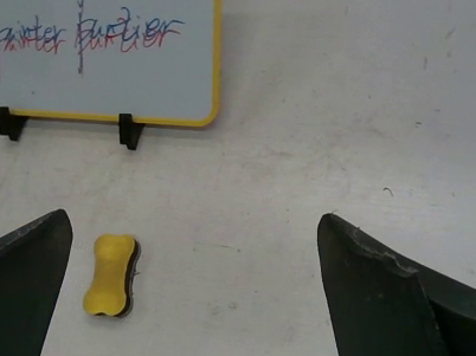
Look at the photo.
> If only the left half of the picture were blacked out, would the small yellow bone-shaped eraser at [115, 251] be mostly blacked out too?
yes
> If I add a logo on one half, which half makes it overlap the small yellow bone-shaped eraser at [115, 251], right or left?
left
